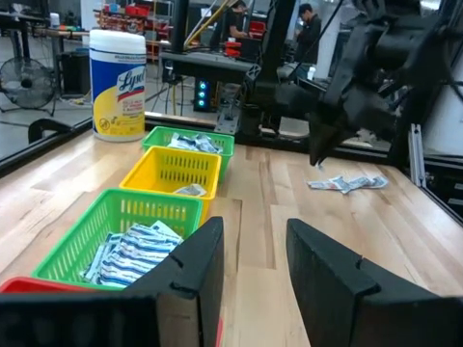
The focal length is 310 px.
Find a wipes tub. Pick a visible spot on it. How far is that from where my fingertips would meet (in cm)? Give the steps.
Where the fingertips would meet: at (258, 231), depth ~ 11.0 cm
Wipes tub: at (118, 85), depth ~ 61.8 cm
Ahead = object depth - fingertip depth = 61.8 - 11.0 = 50.8 cm
Right of the fingertips ~ -23.1 cm
Down from the fingertips ~ -20.1 cm
Distance = sqrt(ahead**2 + right**2 + down**2) = sqrt(50.8**2 + (-23.1)**2 + (-20.1)**2) = 59.3 cm
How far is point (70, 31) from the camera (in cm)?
300.5
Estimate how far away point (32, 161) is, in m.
0.53
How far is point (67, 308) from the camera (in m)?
0.04
